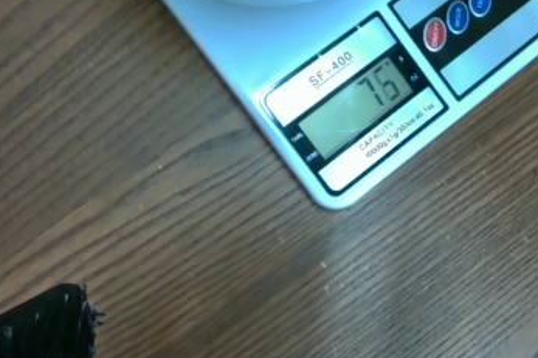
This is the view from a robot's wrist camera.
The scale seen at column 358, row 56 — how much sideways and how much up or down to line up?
Right 0.009 meters; up 0.005 meters.
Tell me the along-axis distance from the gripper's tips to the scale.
~0.148 meters.
